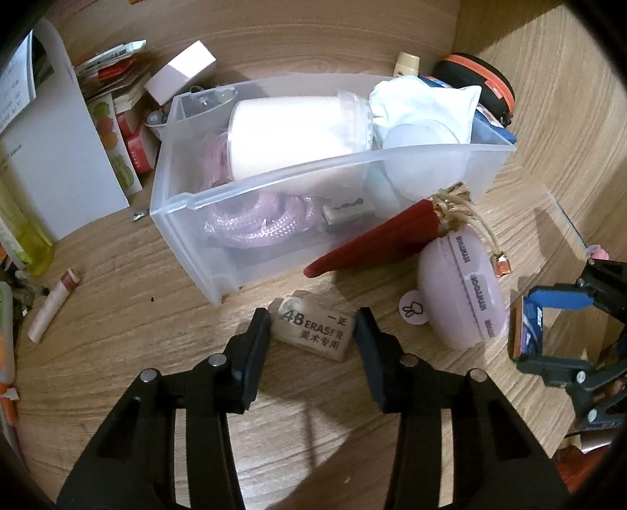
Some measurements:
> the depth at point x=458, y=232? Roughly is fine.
0.10 metres
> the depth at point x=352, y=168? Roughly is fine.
0.10 metres
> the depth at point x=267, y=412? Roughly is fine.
0.10 metres
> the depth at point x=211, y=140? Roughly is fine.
0.16 metres
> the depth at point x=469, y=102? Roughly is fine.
0.15 metres
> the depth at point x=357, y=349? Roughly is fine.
0.12 metres
